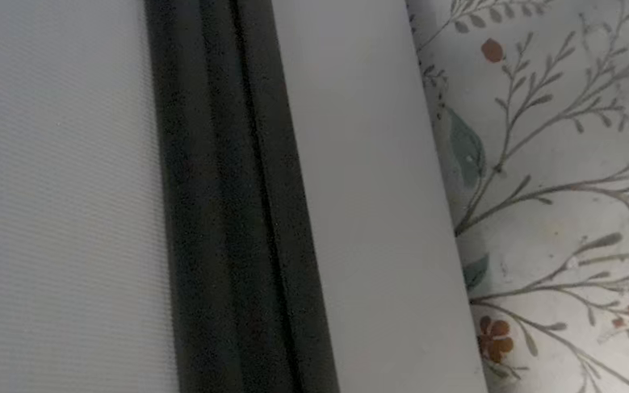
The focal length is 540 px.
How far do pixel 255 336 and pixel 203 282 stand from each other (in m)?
0.016

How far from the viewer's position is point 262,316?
120 millimetres

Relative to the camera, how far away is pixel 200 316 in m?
0.112

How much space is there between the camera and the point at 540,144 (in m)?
0.183

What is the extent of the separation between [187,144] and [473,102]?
124 mm

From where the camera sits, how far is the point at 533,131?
185 millimetres

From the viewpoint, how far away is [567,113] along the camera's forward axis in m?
0.177

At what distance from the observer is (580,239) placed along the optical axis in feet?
0.557

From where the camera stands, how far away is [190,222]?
0.116 m

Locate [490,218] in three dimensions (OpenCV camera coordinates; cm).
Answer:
(6.3, 0.8, 19.5)

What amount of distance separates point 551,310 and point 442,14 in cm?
11.3

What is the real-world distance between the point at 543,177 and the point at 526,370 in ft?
0.201

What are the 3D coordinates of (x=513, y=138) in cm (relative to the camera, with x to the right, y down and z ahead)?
(6.9, -1.8, 19.1)

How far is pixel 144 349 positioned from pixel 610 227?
13.7 centimetres

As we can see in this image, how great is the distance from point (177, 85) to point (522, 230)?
0.409ft

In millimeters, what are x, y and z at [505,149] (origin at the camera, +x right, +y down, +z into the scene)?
(67, -14, 193)

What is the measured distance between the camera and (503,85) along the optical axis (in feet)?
0.640

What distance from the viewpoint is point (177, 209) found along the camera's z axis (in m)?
0.116
